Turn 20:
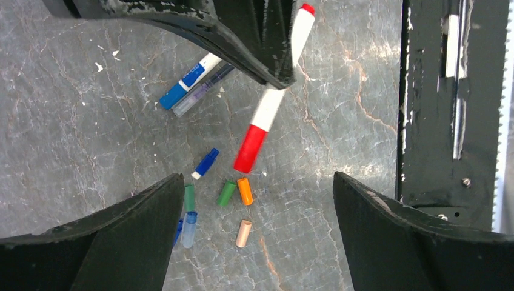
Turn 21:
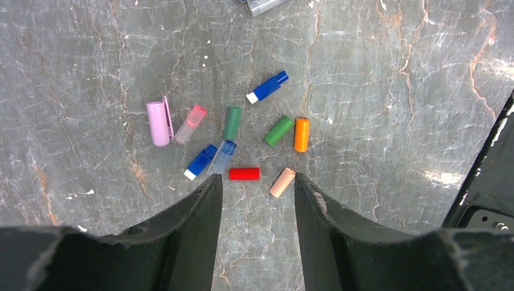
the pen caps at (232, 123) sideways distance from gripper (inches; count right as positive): -1
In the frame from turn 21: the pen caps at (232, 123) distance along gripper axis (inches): 4
